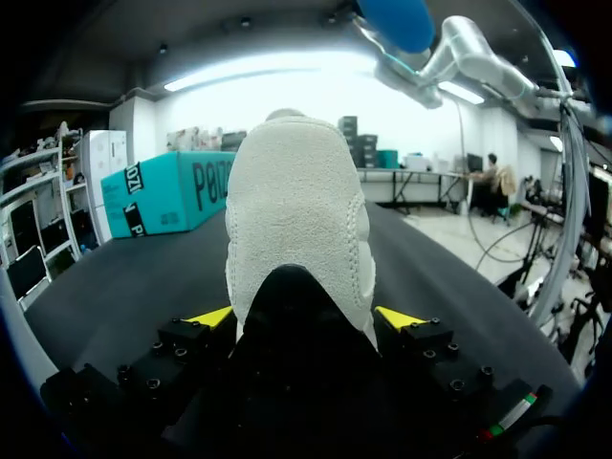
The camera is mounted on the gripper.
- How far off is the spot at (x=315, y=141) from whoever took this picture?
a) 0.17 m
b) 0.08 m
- b)
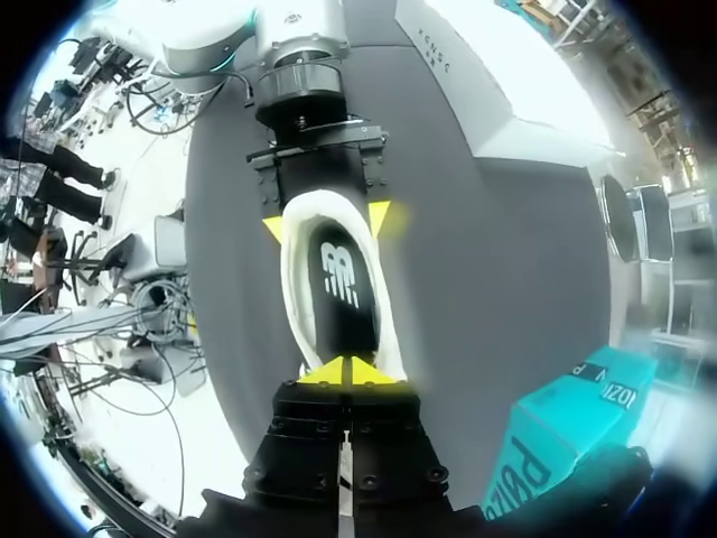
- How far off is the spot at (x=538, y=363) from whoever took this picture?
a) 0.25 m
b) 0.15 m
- a)
